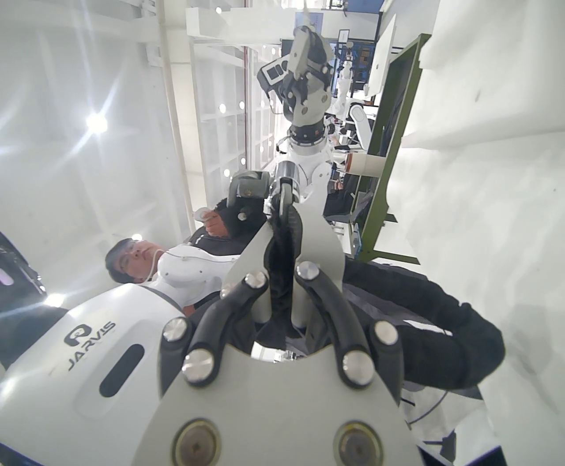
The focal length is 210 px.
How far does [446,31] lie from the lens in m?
0.249

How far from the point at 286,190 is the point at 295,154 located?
11.79 inches

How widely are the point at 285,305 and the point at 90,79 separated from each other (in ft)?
16.546

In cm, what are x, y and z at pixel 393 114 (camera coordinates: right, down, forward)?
(41.9, -41.1, 77.3)

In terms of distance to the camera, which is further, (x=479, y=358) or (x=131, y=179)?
(x=131, y=179)

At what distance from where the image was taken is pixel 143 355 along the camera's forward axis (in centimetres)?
29.2

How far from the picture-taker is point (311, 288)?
0.078 meters

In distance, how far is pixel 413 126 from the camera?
0.431m

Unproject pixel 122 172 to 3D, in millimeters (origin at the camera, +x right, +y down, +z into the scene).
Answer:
(-3086, -1022, 3989)

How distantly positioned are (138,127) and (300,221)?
208.75 inches

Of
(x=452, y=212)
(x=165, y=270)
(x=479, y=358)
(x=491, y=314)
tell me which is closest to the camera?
(x=479, y=358)

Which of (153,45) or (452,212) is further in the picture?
(153,45)

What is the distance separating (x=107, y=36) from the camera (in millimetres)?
3231

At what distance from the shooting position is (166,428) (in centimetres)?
4.6

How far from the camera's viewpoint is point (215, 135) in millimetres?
5731

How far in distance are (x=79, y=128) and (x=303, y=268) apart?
4811mm

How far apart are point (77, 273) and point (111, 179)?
1752 mm

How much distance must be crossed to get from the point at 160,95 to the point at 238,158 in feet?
9.146

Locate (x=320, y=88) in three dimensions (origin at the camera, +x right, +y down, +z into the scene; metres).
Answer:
(0.056, -0.192, 0.293)

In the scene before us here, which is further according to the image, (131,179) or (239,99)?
(239,99)

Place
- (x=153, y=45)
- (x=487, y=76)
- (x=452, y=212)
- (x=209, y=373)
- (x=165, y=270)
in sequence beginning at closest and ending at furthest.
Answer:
(x=209, y=373)
(x=487, y=76)
(x=452, y=212)
(x=165, y=270)
(x=153, y=45)

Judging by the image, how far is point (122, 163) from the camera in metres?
3.952

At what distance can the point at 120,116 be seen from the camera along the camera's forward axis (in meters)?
3.775
